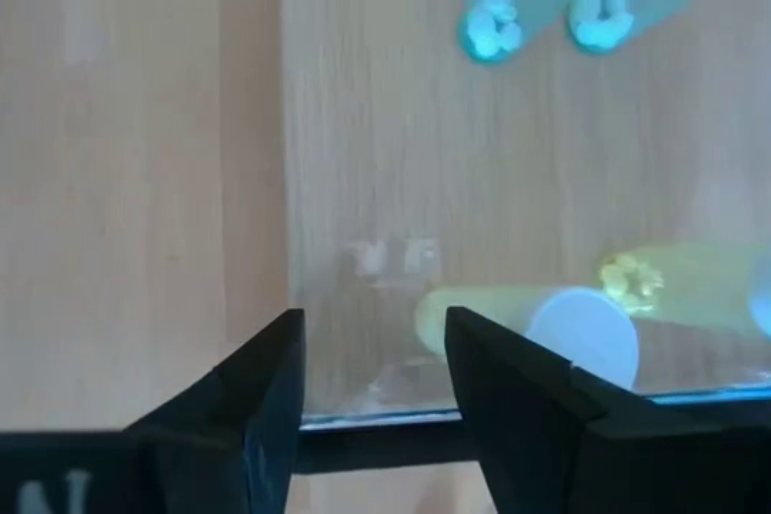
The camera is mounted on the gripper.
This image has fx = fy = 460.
Are you pointing at the pale blue-green bottle located at (501,22) closely enough that the miss is under 40 mm?
[A] Yes [B] No
B
How long is a straight line from the fingertips to the white cap located at (581,326)?
[A] 28 mm [B] 44 mm
B
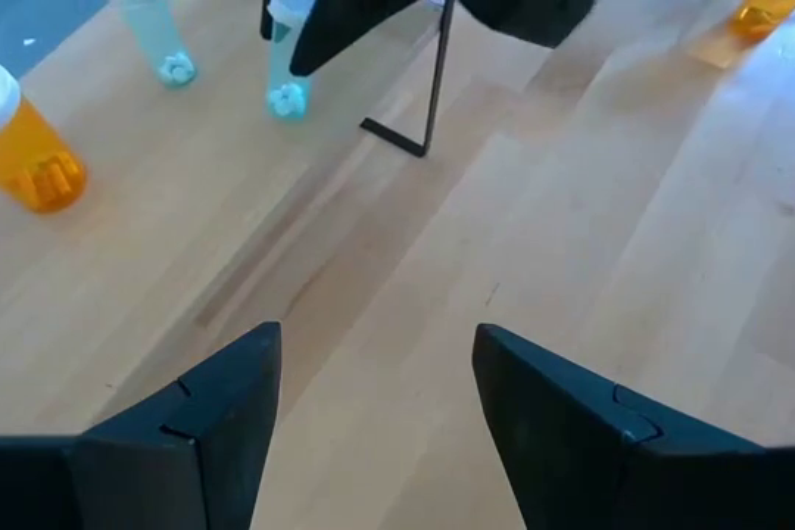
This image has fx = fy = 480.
Are you pointing at the small bottle located at (180,65) closely enough that the miss is under 50 mm?
[A] Yes [B] No
B
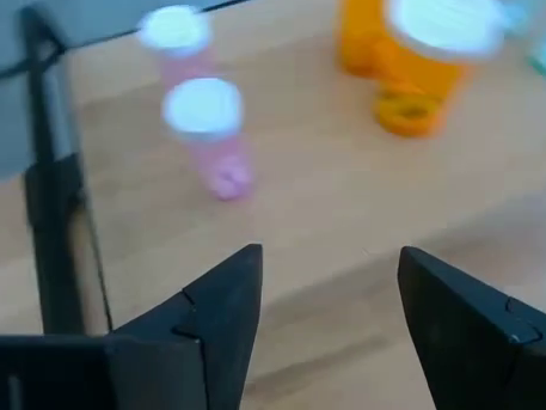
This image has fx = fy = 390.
Are you pointing at the pink bottle located at (202,110) closely enough that the miss is under 30 mm?
[A] No [B] Yes
A
